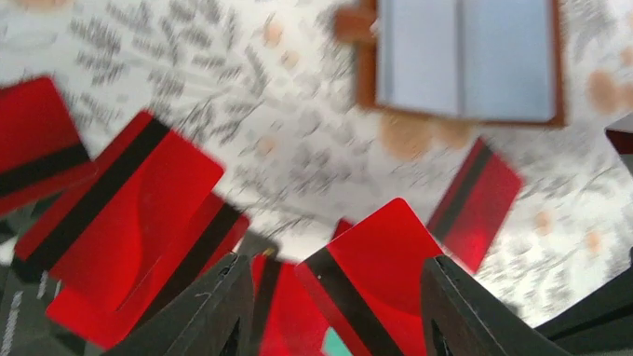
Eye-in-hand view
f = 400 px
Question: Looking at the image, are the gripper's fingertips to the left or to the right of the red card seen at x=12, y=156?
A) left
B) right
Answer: B

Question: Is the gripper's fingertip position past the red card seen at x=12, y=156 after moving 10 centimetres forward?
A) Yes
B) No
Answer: A

